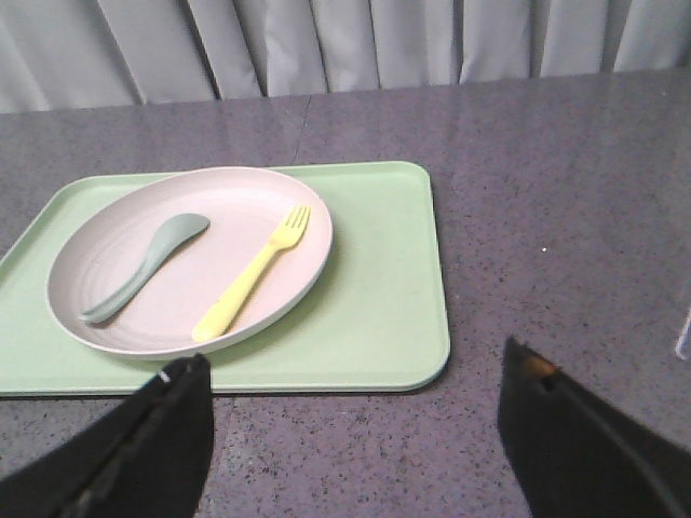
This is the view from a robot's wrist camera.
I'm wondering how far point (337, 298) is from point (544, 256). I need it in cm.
17
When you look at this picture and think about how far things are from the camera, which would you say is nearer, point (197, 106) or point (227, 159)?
point (227, 159)
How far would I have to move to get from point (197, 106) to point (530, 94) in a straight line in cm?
42
